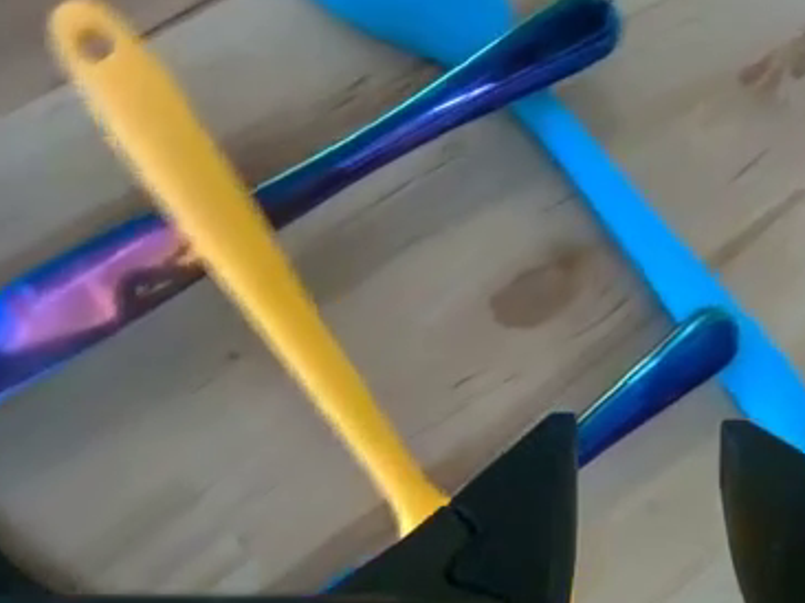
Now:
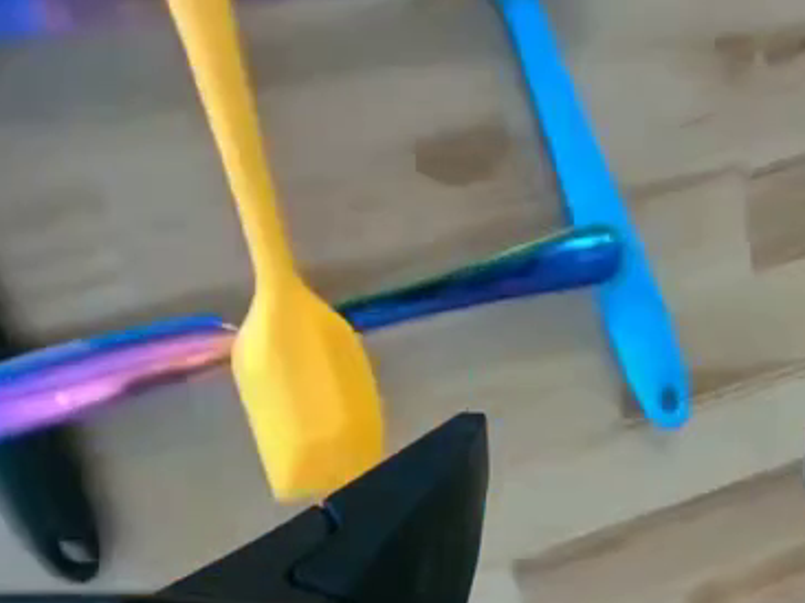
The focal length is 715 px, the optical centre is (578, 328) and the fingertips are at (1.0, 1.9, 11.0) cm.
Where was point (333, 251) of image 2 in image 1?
[450, 438]
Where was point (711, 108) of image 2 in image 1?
[759, 147]
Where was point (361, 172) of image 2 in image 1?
[447, 346]
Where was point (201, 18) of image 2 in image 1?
[244, 260]
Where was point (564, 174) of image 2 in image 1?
[645, 269]
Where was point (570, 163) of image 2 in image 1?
[647, 255]
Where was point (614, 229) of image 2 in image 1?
[718, 307]
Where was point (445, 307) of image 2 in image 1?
[586, 451]
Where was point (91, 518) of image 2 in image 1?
out of view
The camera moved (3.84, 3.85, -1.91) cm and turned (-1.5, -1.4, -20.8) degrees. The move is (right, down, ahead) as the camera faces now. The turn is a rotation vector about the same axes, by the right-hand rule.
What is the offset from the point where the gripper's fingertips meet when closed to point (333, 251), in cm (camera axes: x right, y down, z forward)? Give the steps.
Match in image 1: (450, 438)
Lens distortion: small
Without the rotation = (450, 438) rotated by (1.5, 1.4, 20.8) degrees = (441, 370)
Disparity in y = 370 - 251 = 119 px
Pixels from centre = 370 - 328 = 42 px
Depth = (focal length · move down - pixels from centre · move ahead) / disparity = (715 · 3.85 - 42 · (-1.91)) / 119 = (2752.75 - (-80.22)) / 119 = 2832.97 / 119 = 23.8 cm
Right of the camera = (x - centre x) · depth / focal length = (333 - 578) · 23.8 / 715 = -8.2 cm
Down from the camera = (y - centre y) · depth / focal length = (251 - 328) · 23.8 / 715 = -2.6 cm
From the fingertips = (right, down, depth) - fingertips = (-8.2, -2.6, 23.8) - (1.0, 1.9, 11.0) = (-9.2, -4.5, 12.8) cm
If I closed now, would that point be between the fingertips? no
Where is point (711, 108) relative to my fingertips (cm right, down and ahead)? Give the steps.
Match in image 1: (759, 147)
Lens distortion: small
Without the rotation = (759, 147) rotated by (1.5, 1.4, 20.8) degrees = (835, 206)
Disparity in x = 835 - 711 = 124 px
Pixels from centre = 835 - 578 = 257 px
Depth = (focal length · move right - pixels from centre · move ahead) / disparity = (715 · 3.84 - 257 · (-1.91)) / 124 = (2745.6 - (-490.87)) / 124 = 3236.47 / 124 = 26.1 cm
Right of the camera = (x - centre x) · depth / focal length = (711 - 578) · 26.1 / 715 = 4.9 cm
Down from the camera = (y - centre y) · depth / focal length = (108 - 328) · 26.1 / 715 = -8.0 cm
From the fingertips = (right, down, depth) - fingertips = (4.9, -8.0, 26.1) - (1.0, 1.9, 11.0) = (3.9, -9.9, 15.1) cm
If I closed now, would that point be between the fingertips? no
